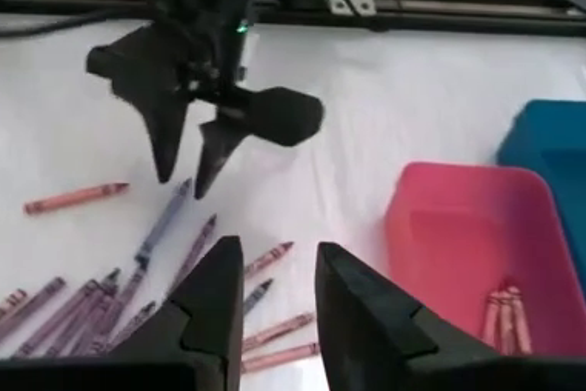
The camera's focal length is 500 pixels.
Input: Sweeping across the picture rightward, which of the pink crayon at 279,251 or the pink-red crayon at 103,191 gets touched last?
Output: The pink crayon
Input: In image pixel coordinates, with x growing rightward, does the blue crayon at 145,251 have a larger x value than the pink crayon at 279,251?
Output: No
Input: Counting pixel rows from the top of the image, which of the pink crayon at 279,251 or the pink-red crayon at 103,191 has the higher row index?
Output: The pink crayon
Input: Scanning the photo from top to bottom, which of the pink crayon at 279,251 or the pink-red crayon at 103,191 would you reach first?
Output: The pink-red crayon
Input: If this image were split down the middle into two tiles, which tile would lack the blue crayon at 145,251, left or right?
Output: Right
